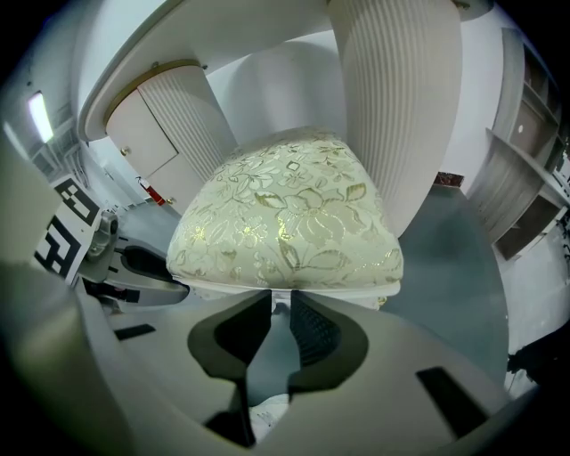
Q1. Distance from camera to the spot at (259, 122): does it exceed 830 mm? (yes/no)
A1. no

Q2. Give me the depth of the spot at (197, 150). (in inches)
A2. 12.9 in

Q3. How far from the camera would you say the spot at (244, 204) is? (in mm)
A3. 145 mm

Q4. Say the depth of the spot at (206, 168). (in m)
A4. 0.371 m

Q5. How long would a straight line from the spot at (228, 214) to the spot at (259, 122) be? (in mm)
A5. 699 mm

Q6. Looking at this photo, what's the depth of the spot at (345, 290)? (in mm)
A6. 107 mm

